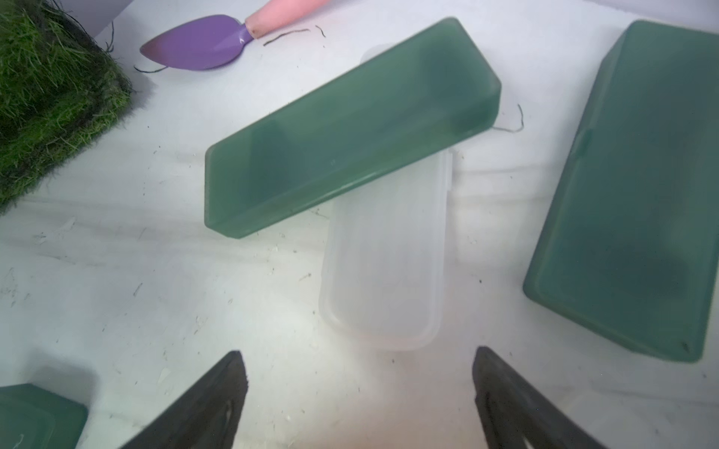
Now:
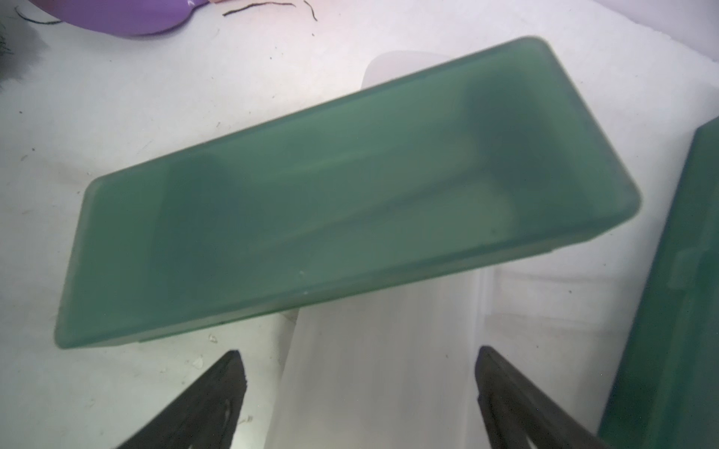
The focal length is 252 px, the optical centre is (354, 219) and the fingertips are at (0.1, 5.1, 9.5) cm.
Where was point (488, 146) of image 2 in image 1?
[432, 86]
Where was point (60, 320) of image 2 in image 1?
[206, 216]
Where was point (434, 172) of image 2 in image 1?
[402, 104]
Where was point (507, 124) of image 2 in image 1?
[442, 72]
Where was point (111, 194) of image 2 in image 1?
[221, 151]
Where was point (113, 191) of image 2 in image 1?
[222, 150]
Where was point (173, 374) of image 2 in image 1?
[260, 257]
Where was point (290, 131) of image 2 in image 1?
[318, 98]
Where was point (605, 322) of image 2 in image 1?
[536, 192]
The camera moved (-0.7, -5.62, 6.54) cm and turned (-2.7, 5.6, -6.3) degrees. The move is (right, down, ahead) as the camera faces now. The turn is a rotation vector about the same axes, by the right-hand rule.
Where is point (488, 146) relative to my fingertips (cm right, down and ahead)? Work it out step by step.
In image 1: (432, 86)
Lens distortion: small
Without the rotation = (432, 86) rotated by (2.7, -5.6, 6.3) degrees = (422, 83)
Parallax in x = 422 - 488 = -66 px
Pixels from centre = 422 - 354 = 68 px
Depth = (focal length * move right - pixels from centre * move ahead) / parallax = (252 * (-0.7) - 68 * 6.54) / (-66) = (-176.4 - 444.72) / (-66) = -621.12 / (-66) = 9.4 cm
Right of the camera ~ 5.0 cm
Down from the camera ~ -2.5 cm
Offset = (right, down, depth) - fingertips = (5.0, -2.5, 9.4) - (0.1, 5.1, 9.5) = (4.9, -7.6, -0.1) cm
Between the fingers? no
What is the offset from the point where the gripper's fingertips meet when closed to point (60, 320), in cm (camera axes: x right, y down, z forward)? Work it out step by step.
In image 1: (206, 216)
Lens distortion: small
Without the rotation = (206, 216) rotated by (2.7, -5.6, 6.3) degrees = (172, 185)
Parallax in y = 185 - 320 = -135 px
Pixels from centre = 185 - 219 = -34 px
Depth = (focal length * move down - pixels from centre * move ahead) / parallax = (252 * (-5.62) - (-34) * 6.54) / (-135) = (-1416.24 - (-222.36)) / (-135) = -1193.88 / (-135) = 8.8 cm
Right of the camera ~ -10.3 cm
Down from the camera ~ 3.4 cm
Offset = (right, down, depth) - fingertips = (-10.3, 3.4, 8.8) - (0.1, 5.1, 9.5) = (-10.4, -1.7, -0.7) cm
Between the fingers? no
